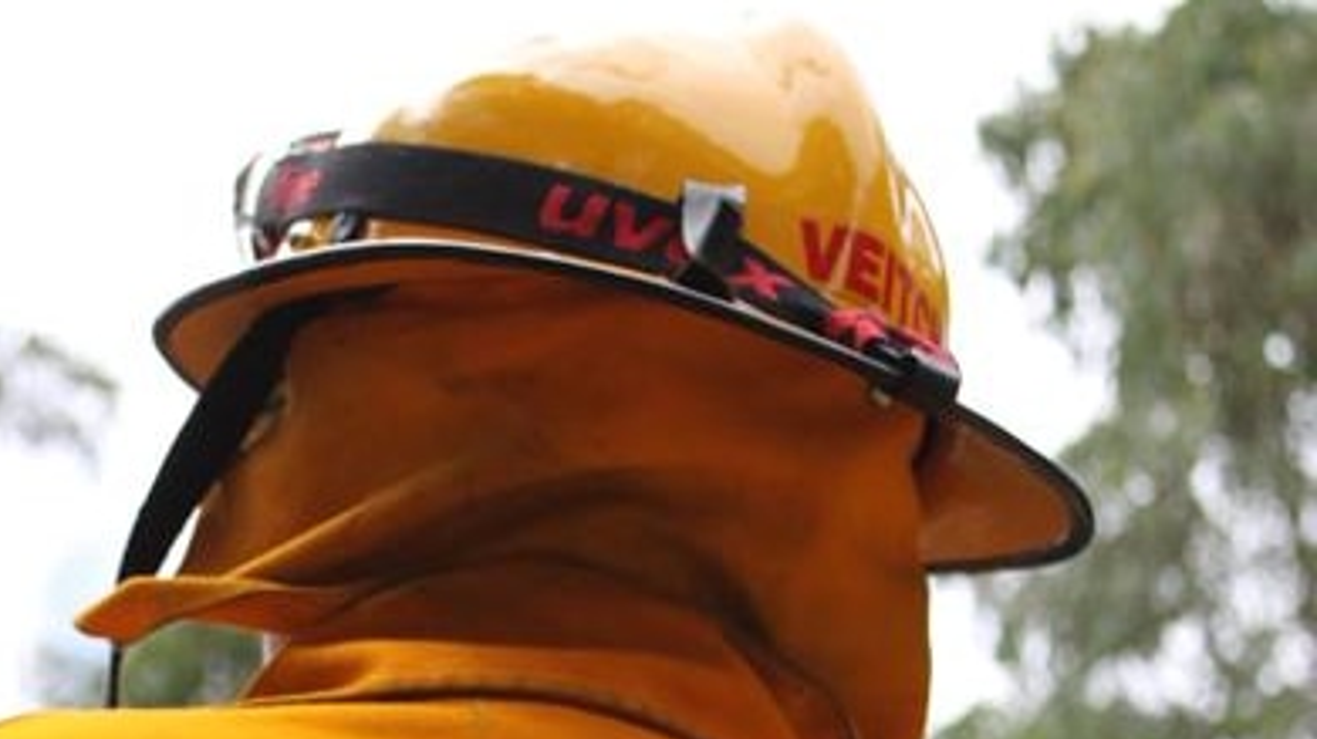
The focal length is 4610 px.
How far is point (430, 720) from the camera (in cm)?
133.9
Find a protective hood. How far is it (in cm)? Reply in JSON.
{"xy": [592, 521], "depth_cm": 143.1}
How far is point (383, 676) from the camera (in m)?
1.356
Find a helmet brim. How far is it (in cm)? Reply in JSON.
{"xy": [953, 457], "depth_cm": 159.3}
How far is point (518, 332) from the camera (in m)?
1.440
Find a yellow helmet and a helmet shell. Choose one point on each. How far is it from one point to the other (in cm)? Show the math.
Yellow helmet: pixel (653, 221), depth ≈ 146.6 cm
Helmet shell: pixel (714, 140), depth ≈ 149.9 cm
Difference across the image ≈ 3.7 cm
Depth difference = 149.9 − 146.6 = 3.3 cm
Straight-line distance = √(difference across the image² + depth difference²) = √(3.7² + 3.3²) = 5.0 cm
